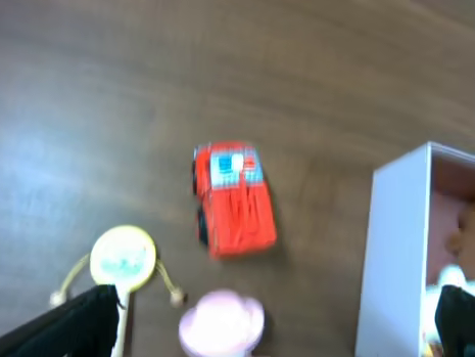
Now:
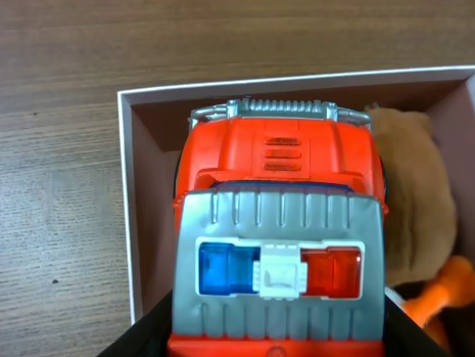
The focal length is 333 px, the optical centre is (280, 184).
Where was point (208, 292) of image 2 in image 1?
moved
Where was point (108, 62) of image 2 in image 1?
[353, 106]
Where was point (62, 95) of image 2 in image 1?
[324, 116]
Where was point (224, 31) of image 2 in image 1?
[419, 113]
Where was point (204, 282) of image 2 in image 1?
moved
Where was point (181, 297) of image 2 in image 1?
moved
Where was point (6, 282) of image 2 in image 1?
hidden
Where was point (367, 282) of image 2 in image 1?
moved
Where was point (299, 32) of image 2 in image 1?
[461, 131]
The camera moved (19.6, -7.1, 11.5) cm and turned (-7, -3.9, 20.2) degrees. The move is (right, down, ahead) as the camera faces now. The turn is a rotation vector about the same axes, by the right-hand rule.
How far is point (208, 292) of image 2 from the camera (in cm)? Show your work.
In image 1: it moved, so can't triangulate
Depth: about 6.8 cm
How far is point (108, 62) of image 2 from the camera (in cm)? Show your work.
In image 1: (353, 106)
Lens distortion: small
With the camera's turn undone = (353, 106) rotated by (7, 3.9, -20.2) degrees = (339, 35)
Shift in x = 339 - 108 = 231 px
Pixels from centre = 339 - 280 = 59 px
Depth = (focal length * move right - pixels from centre * move ahead) / shift = (333 * 19.6 - 59 * 11.5) / 231 = (6526.8 - 678.5) / 231 = 5848.3 / 231 = 25.3 cm
